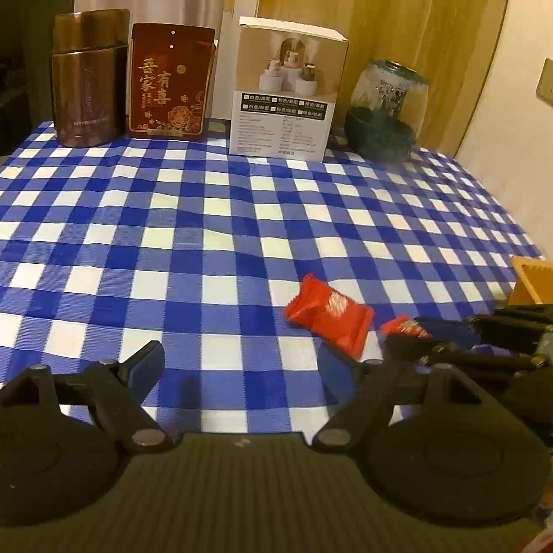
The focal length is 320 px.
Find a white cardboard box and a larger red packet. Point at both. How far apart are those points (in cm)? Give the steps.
White cardboard box: pixel (286, 89), depth ~ 34.6 cm
Larger red packet: pixel (329, 314), depth ~ 21.9 cm
Offset across the image ~ 25.4 cm
Depth offset = 34.6 - 21.9 = 12.7 cm
Total distance = sqrt(offset across the image**2 + depth offset**2) = sqrt(25.4**2 + 12.7**2) = 28.4 cm
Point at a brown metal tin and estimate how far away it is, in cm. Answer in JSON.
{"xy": [86, 85], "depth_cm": 32.6}
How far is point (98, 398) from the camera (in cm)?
7.4
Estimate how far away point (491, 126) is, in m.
0.46
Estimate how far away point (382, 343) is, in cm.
22.9
